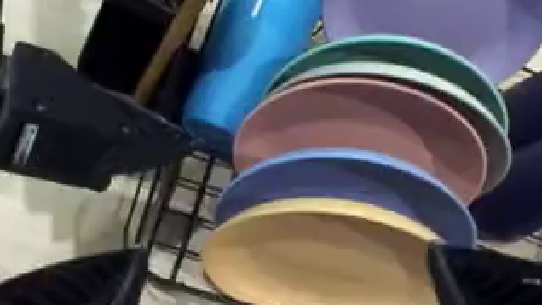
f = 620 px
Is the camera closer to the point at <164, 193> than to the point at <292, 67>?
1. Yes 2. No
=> 2
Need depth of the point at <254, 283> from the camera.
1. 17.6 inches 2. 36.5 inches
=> 1
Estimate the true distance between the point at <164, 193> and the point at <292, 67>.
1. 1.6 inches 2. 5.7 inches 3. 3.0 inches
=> 2
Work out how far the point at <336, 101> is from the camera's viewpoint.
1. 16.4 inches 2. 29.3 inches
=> 1
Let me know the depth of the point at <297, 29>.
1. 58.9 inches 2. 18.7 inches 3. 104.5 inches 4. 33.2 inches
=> 2
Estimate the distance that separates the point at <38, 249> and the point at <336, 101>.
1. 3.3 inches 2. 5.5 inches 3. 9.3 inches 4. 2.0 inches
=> 3
